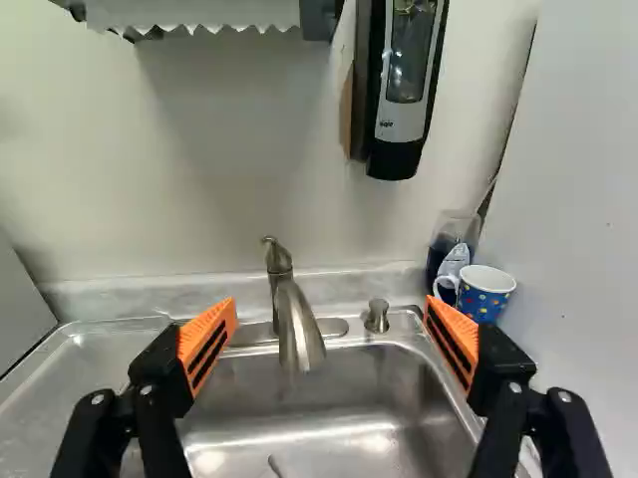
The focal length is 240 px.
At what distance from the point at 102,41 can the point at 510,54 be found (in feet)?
2.195

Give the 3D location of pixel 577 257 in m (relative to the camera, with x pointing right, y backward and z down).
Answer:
(0.337, -0.314, 0.010)

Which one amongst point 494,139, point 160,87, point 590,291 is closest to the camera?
point 590,291

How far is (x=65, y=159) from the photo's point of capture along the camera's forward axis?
0.409 metres

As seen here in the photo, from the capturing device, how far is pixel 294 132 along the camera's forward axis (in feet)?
1.423

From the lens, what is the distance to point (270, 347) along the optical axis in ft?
1.548

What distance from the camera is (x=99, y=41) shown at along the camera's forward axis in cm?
34.3

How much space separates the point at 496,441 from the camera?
8.4 cm

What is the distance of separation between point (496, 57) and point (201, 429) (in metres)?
0.909

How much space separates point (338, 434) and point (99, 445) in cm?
53.4

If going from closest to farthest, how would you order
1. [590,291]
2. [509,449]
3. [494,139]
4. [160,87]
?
[509,449]
[590,291]
[160,87]
[494,139]

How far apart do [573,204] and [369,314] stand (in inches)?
14.79

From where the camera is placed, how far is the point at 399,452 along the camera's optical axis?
47.3 cm

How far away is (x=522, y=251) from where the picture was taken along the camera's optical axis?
0.402 m

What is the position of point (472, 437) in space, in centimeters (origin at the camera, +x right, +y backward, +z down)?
(20.2, -33.0, 26.5)

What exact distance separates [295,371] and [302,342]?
0.096 feet

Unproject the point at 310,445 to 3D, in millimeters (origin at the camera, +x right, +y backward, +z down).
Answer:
(-38, -490, 407)

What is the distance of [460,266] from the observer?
1.558 feet

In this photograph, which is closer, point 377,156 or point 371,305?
point 377,156

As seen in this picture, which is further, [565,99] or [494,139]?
[494,139]

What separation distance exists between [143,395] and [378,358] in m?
0.457

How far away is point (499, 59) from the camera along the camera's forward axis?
40.6 centimetres
